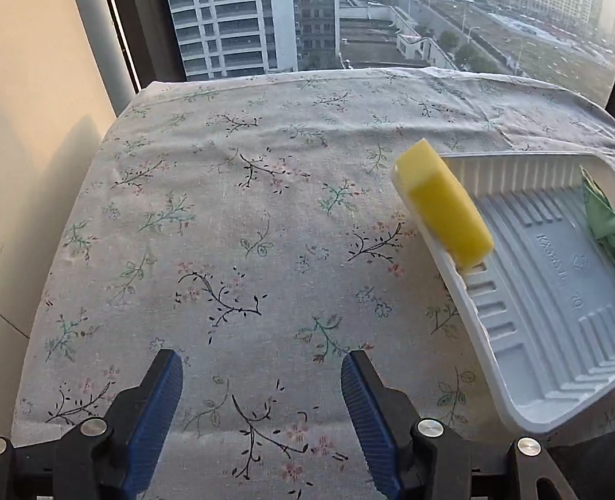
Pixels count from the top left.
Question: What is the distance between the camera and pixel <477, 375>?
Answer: 17 cm

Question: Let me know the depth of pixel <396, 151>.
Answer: 30 cm

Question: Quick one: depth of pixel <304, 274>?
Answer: 22 cm

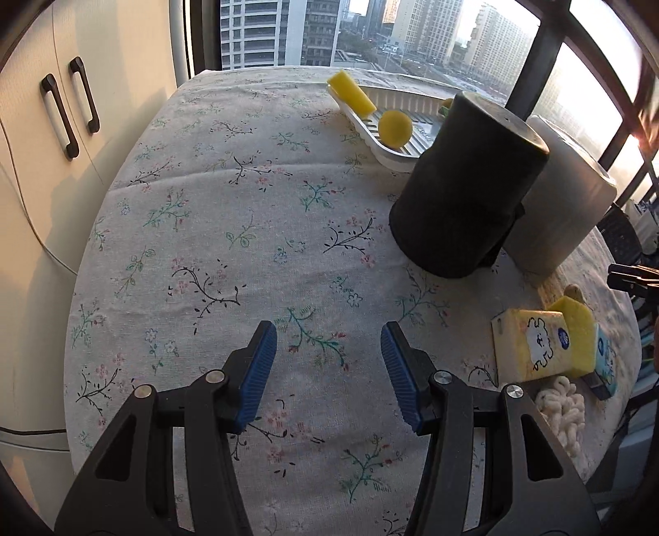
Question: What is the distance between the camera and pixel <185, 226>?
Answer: 17 cm

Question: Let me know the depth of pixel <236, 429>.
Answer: 6 cm

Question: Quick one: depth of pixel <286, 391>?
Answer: 12 cm

